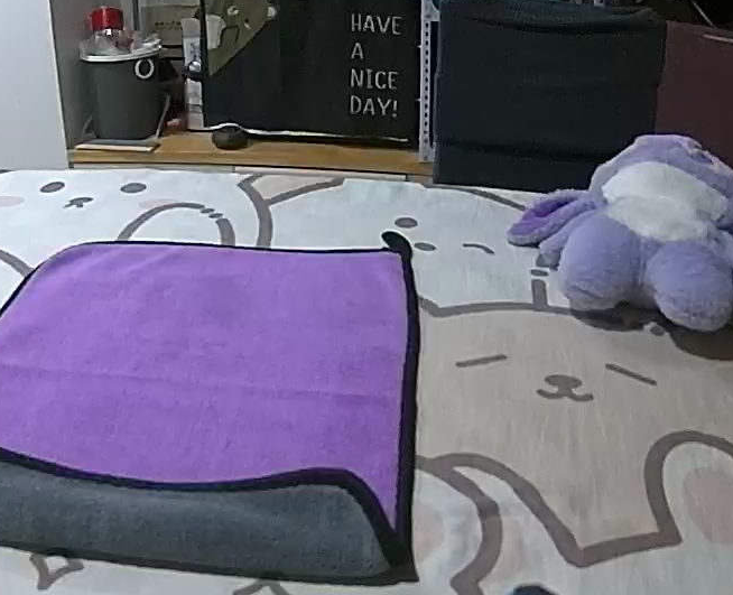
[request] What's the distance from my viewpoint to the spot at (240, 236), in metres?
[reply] 0.670 m
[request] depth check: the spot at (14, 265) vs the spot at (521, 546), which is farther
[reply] The spot at (14, 265)
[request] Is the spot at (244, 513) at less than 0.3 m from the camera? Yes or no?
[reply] No
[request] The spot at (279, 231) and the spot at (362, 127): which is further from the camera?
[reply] The spot at (362, 127)
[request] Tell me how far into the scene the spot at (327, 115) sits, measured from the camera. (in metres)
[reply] 2.306 m
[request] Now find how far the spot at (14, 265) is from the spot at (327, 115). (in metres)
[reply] 1.760 m
